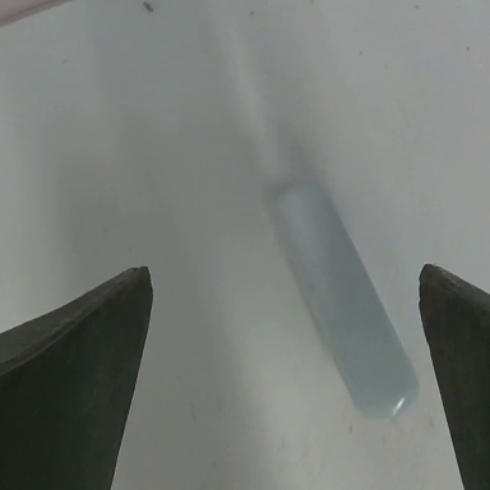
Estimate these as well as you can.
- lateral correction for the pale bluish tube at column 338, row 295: Right
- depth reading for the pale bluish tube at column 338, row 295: 24.0 centimeters
